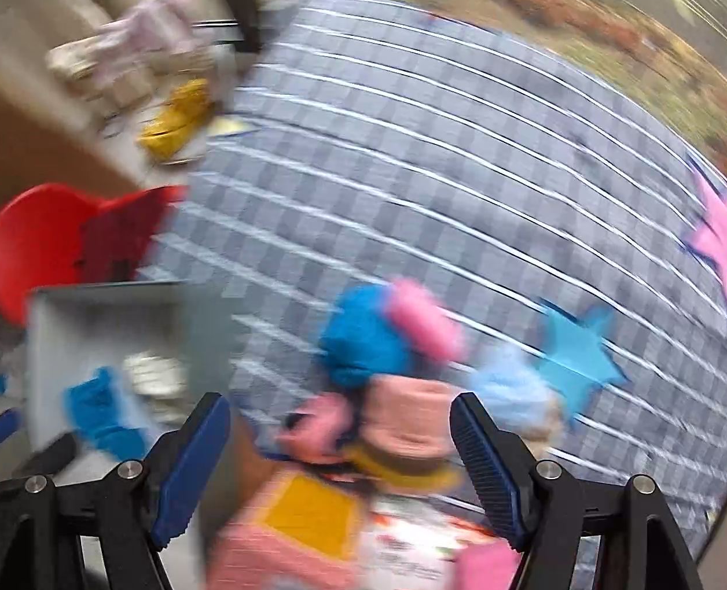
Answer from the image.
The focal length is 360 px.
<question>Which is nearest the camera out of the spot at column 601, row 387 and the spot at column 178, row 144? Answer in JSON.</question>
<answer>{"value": "spot at column 601, row 387"}</answer>
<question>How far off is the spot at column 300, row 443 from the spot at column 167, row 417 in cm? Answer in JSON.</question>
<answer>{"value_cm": 14}</answer>
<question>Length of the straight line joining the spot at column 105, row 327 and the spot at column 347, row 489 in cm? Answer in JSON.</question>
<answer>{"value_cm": 31}</answer>
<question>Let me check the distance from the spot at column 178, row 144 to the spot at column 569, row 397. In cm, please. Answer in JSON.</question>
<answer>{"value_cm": 117}</answer>
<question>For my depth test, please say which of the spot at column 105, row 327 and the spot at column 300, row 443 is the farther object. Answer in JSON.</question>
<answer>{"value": "spot at column 105, row 327"}</answer>
